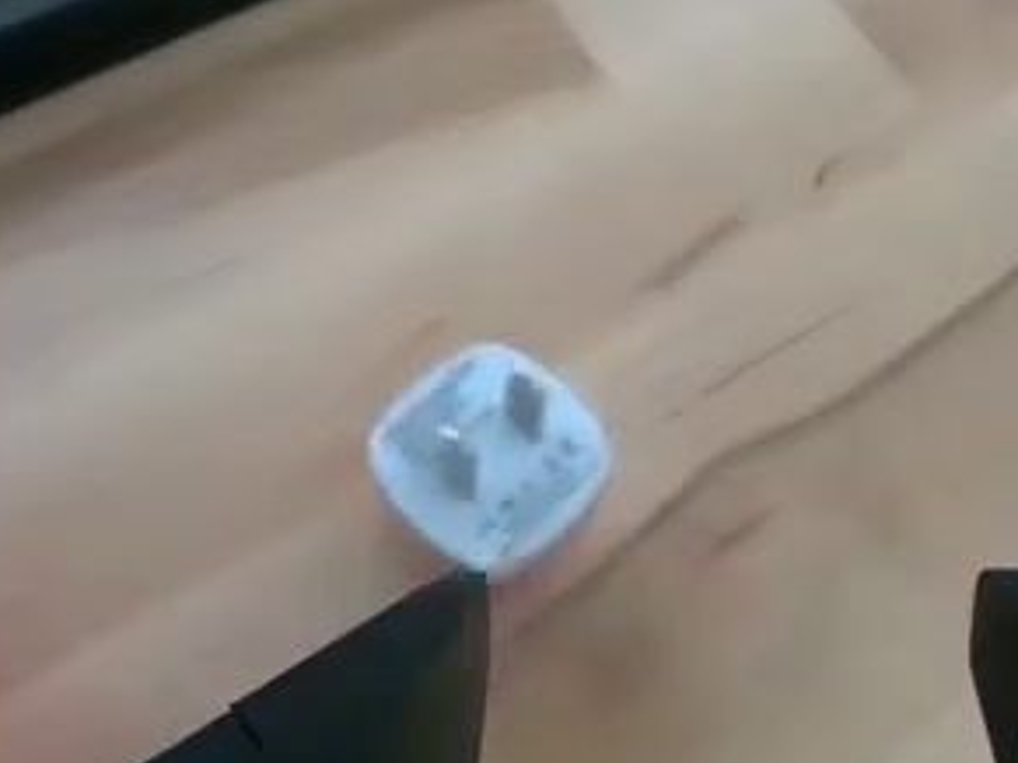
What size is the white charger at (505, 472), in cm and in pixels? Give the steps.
Actual span ≈ 3.0 cm
Opposite edges: (417, 384), (566, 533)
Span in the image = √((566 − 417)² + (533 − 384)²) = 211 px
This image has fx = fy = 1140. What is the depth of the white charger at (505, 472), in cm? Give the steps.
Depth = focal length × actual span / span in the image = 1140 × 3.0 / 211 = 16.2 cm
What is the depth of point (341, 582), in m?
0.184
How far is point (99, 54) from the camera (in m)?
0.210
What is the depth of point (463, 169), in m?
0.216
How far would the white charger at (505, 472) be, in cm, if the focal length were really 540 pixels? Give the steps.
Depth = focal length × actual span / span in the image = 540 × 3.0 / 211 = 7.7 cm
